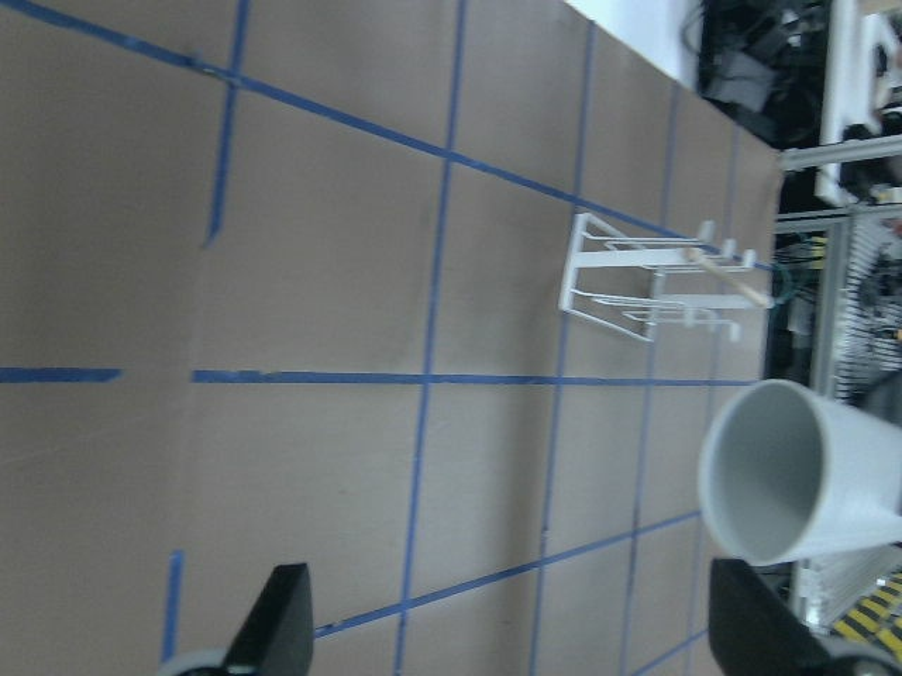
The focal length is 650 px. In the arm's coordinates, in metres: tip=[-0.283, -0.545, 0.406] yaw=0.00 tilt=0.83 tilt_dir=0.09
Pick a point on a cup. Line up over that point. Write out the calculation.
Cup: pixel (799, 471)
Going straight down, the gripper lands at: (29, 415)
Gap right in the image ≈ 0.272 m
Gap up in the image ≈ -0.029 m
Image right, in the arm's axes = (cos(yaw), sin(yaw)) = (cos(0.00), sin(0.00)) = (1.000, 0.000)
Image up, in the arm's axes = (-sin(yaw), cos(yaw)) = (0.000, 1.000)
Move = gap right · image right + gap up · image up = 0.272 · (1.000, 0.000) + (-0.029) · (0.000, 1.000) = (0.272, -0.029) m
Target = tip + move = (-0.283, -0.545) + (0.272, -0.029) = (-0.011, -0.574) m
Distance to move = √(0.272² + (-0.029)²) = 0.274 m
Lined up before the move (within 0.02 m)? 0.274 ≥ 0.02, so no
